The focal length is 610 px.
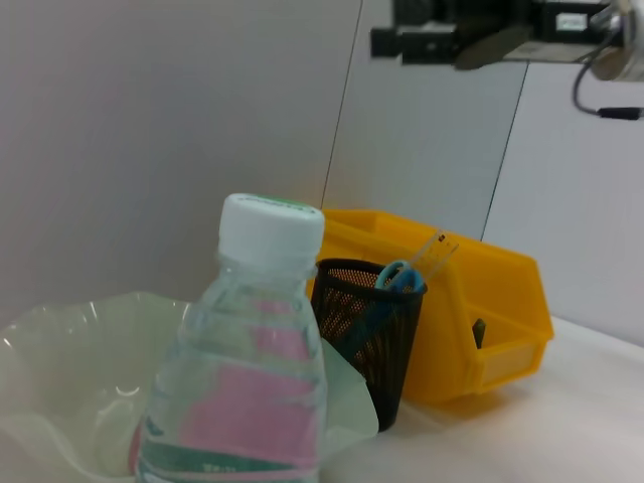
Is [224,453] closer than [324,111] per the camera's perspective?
Yes

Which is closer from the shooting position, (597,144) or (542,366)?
(542,366)

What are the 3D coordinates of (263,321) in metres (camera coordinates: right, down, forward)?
(-0.015, 0.023, 0.182)

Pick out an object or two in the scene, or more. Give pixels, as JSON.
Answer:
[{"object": "clear ruler", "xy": [433, 255]}, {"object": "dark bar", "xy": [453, 34]}]

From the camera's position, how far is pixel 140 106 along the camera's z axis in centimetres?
42.8

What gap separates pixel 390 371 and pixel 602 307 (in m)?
0.536

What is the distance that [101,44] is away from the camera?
1.296ft

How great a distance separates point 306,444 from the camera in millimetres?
189

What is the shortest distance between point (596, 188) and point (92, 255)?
681mm

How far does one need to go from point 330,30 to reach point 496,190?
46.2 centimetres

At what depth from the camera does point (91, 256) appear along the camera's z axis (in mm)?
431

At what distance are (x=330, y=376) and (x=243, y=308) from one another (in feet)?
0.777

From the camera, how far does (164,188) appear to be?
462mm

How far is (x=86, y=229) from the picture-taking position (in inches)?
16.67

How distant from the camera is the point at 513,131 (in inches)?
35.31

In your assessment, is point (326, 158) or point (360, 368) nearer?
point (360, 368)

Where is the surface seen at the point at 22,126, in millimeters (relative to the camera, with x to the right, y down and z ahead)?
(-176, -71, 373)

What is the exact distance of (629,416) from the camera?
567mm
